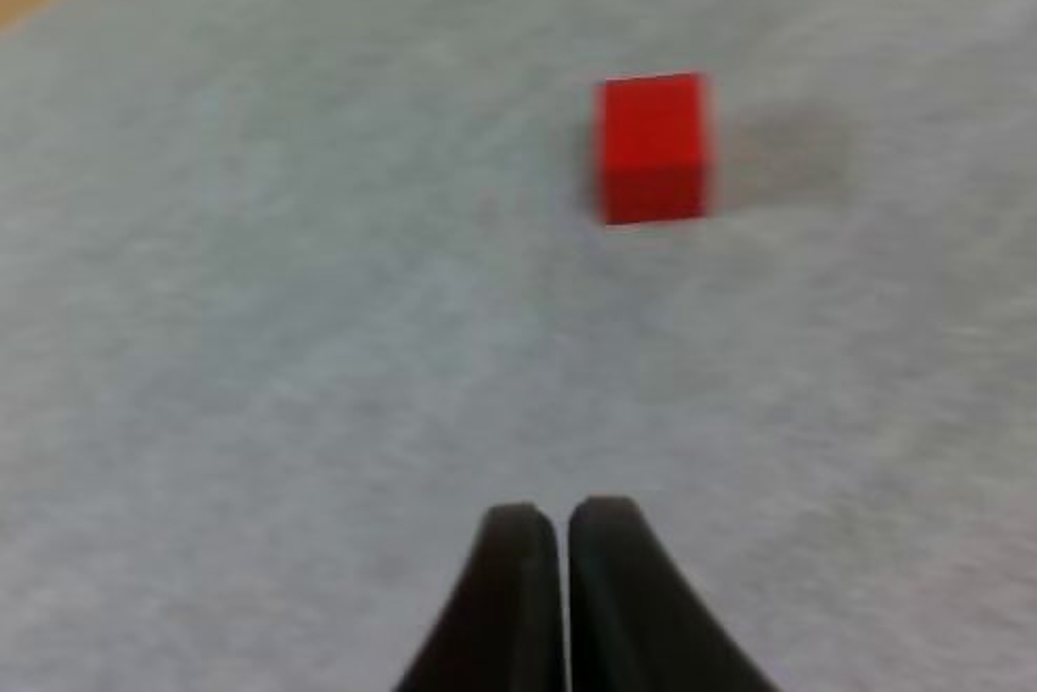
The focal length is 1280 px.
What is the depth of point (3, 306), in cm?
49.1
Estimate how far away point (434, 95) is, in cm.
51.1
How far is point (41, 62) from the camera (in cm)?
55.8
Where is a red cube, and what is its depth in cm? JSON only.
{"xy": [651, 123], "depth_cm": 43.8}
